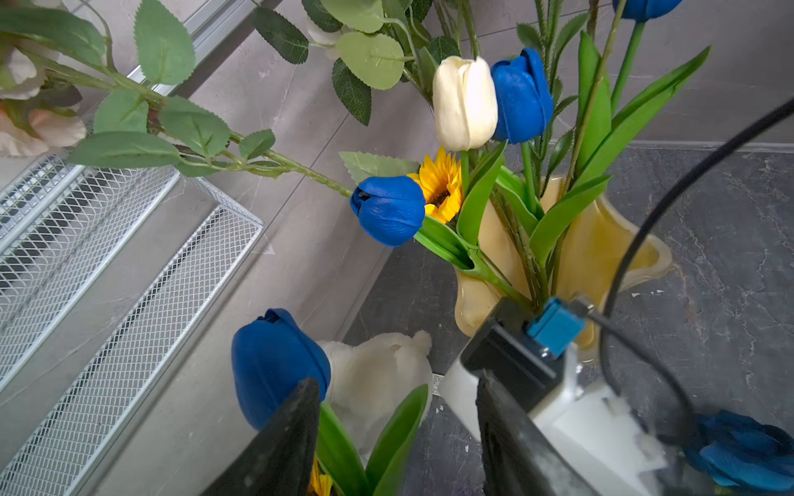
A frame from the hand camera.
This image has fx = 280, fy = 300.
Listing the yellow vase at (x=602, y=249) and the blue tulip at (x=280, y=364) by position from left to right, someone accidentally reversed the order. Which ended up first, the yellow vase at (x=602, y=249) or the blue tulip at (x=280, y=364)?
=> the yellow vase
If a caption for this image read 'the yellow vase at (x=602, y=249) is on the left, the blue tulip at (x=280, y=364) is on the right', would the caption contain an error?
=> yes
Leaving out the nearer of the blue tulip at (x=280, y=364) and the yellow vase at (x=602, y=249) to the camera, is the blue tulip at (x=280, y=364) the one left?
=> no
